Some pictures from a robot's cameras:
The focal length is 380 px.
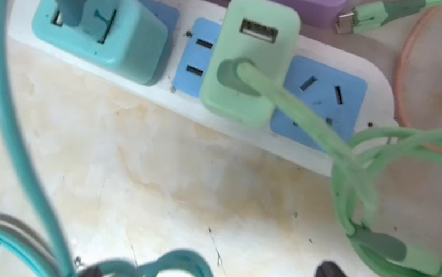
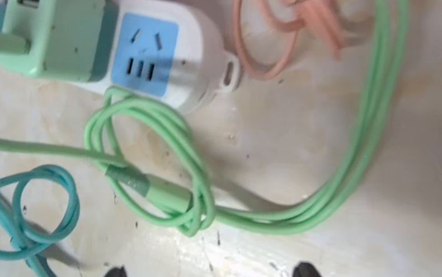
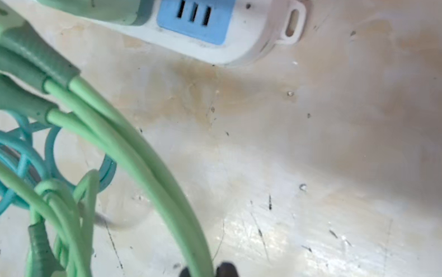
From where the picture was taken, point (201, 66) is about 18.5 centimetres away.
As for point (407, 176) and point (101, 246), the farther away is point (101, 246).
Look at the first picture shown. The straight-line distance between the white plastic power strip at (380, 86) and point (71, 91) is 16.1 centimetres.
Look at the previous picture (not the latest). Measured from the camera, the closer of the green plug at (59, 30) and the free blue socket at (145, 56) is the green plug.
